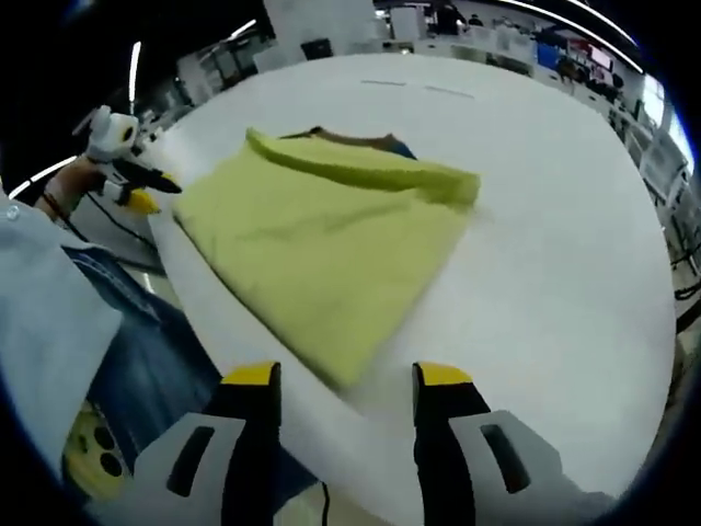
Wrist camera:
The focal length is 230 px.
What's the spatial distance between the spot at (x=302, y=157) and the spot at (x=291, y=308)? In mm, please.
174mm
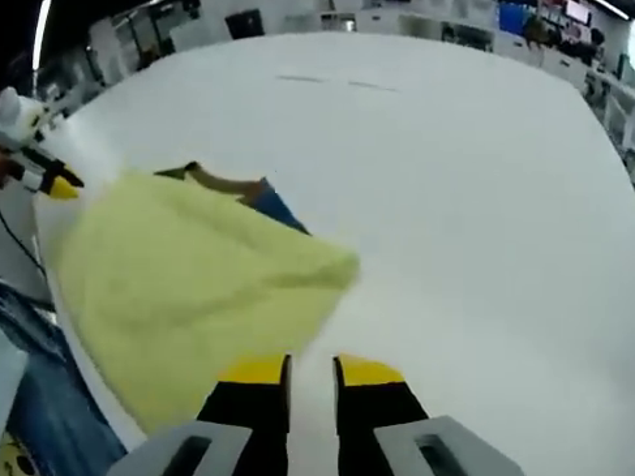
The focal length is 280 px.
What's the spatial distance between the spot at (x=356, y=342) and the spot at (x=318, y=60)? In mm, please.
663mm
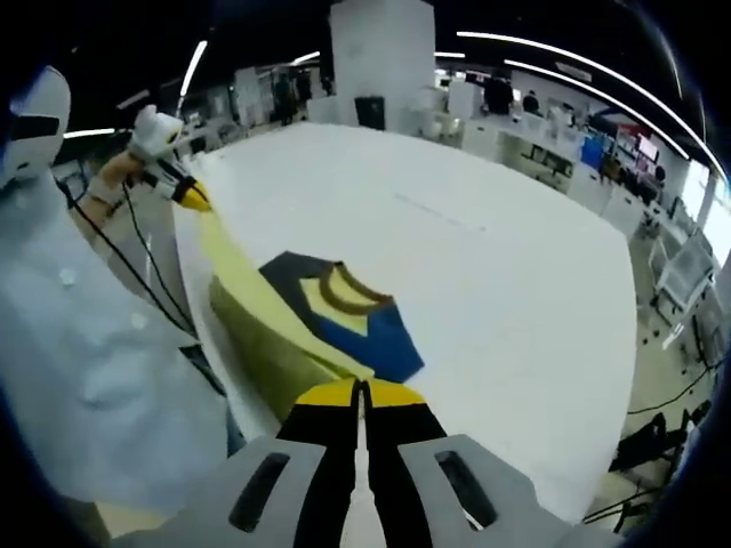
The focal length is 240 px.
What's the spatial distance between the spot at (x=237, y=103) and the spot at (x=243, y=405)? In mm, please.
6007mm
